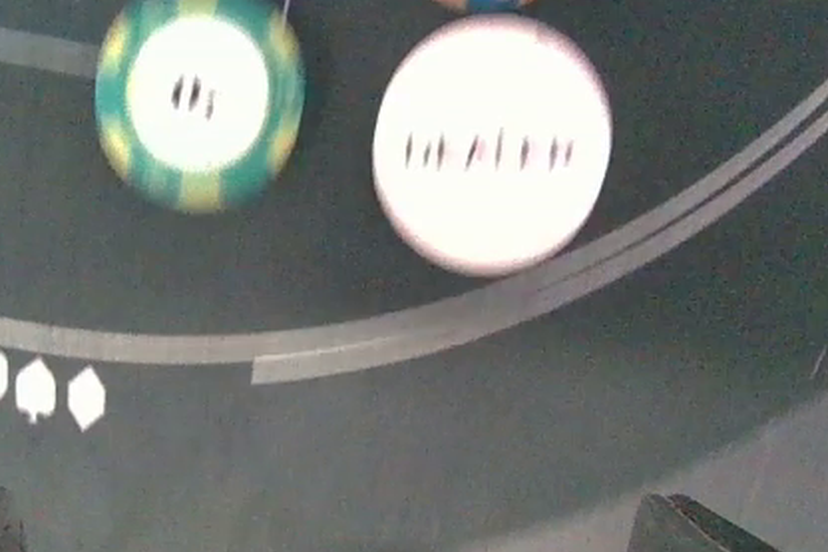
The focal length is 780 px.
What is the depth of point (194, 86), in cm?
14.8
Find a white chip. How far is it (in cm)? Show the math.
Location: (494, 124)
Opposite edges: (450, 269), (532, 22)
Size in the image = √((532 - 450)² + (269 - 22)²) = 260 px
Real size ≈ 5.3 cm
Depth = focal length × real size / size in the image = 780 × 5.3 / 260 = 15.9 cm
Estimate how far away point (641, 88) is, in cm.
15.9
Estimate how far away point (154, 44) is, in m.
0.15
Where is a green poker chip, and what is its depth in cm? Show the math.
Location: (202, 74)
Opposite edges: (96, 93), (303, 93)
Size in the image = 303 - 96 = 207 px
Real size ≈ 4.0 cm
Depth = focal length × real size / size in the image = 780 × 4.0 / 207 = 15.1 cm
